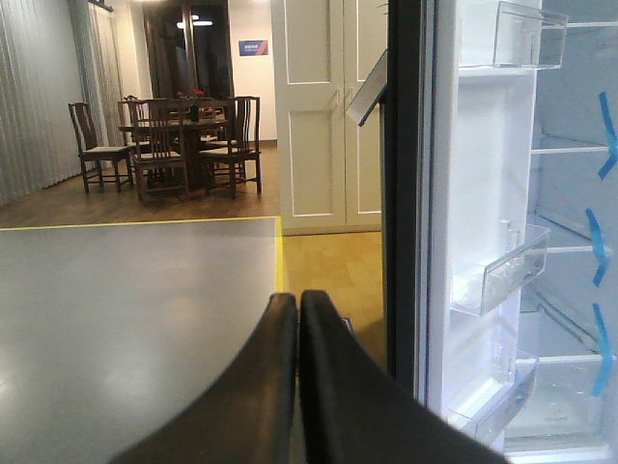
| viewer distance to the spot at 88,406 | 171 cm |
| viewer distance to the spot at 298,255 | 321 cm |
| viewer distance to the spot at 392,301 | 82 cm |
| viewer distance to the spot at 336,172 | 357 cm |
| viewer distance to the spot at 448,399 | 86 cm |
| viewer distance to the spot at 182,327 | 226 cm |
